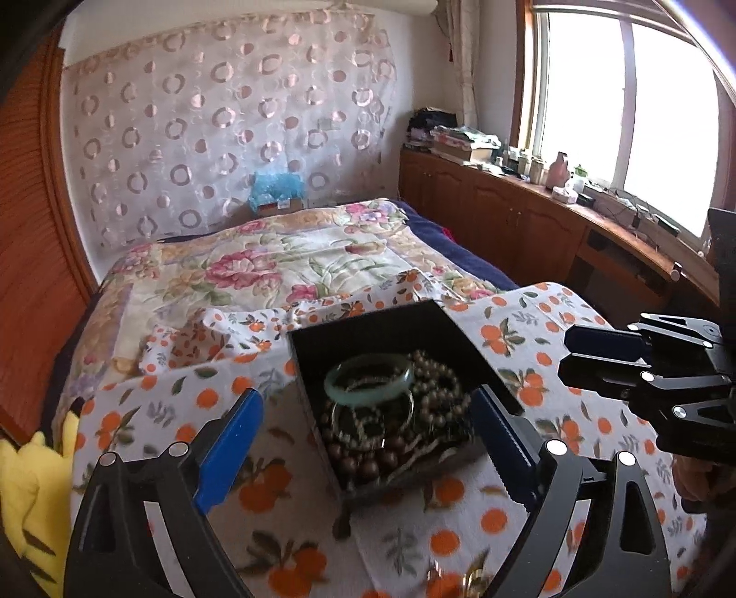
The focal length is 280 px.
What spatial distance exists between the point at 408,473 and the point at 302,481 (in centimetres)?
8.6

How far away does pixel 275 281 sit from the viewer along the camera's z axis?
85.3 centimetres

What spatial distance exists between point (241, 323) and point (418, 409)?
0.549 m

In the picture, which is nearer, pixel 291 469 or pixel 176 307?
pixel 291 469

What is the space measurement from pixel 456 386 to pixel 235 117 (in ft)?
6.296

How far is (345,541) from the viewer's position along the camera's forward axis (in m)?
0.138

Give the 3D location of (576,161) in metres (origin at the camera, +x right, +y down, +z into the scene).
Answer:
(1.142, -0.831, 1.064)

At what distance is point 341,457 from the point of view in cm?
17.0

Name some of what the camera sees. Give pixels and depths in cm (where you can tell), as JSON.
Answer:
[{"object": "open black rectangular box", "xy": [369, 322], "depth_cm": 22.5}, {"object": "pale green jade bangle", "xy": [369, 378]}, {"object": "yellow soft toy", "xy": [33, 483]}]

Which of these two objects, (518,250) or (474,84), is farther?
(474,84)

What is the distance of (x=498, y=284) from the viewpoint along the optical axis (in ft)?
2.905

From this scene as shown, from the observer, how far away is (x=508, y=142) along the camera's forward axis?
1.489m

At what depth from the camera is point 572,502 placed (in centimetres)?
4.4

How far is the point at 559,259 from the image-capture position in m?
1.114

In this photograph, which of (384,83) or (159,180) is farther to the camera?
(384,83)

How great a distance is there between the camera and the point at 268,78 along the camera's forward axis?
1.243m

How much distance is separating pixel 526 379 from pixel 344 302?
50.6 centimetres

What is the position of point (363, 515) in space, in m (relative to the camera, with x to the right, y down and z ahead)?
(-0.003, 0.134, 0.153)
